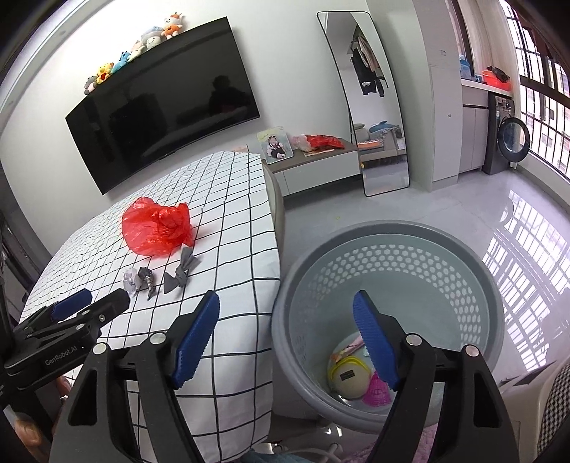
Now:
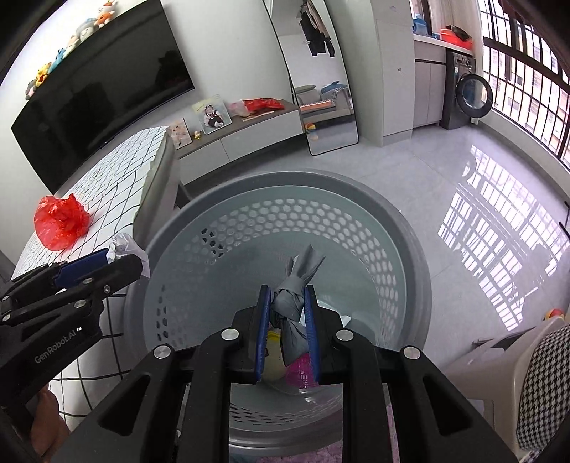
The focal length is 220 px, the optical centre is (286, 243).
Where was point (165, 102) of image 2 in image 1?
[230, 126]
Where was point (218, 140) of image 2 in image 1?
[280, 172]
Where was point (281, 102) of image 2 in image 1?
[341, 141]
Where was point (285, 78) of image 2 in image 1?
[345, 114]
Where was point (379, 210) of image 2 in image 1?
[471, 260]
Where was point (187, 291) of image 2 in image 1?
[308, 314]
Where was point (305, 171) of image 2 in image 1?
[418, 225]
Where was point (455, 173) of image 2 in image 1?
[494, 218]
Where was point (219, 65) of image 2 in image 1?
[284, 97]
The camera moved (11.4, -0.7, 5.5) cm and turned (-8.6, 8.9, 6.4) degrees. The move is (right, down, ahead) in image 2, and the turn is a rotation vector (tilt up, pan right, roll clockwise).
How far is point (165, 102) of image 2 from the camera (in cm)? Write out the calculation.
Same point in image 1: (230, 126)
Lens distortion: too large to triangulate
Estimated depth ≈ 101.2 cm
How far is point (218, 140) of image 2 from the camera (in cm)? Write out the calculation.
Same point in image 1: (280, 172)
Lens distortion: too large to triangulate
Estimated depth ≈ 118.7 cm
